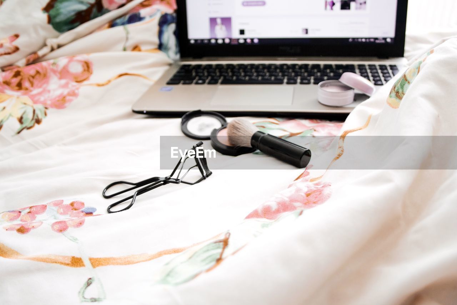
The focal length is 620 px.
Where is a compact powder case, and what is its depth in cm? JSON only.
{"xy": [211, 131], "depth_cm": 72.1}
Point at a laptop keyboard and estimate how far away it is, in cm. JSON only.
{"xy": [276, 73], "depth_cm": 85.1}
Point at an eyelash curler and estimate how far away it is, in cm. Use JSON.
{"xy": [159, 180], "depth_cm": 61.4}
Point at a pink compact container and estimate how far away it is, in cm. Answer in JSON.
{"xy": [343, 89], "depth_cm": 75.7}
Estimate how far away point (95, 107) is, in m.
0.800
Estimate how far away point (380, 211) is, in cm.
46.3
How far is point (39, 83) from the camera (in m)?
0.812
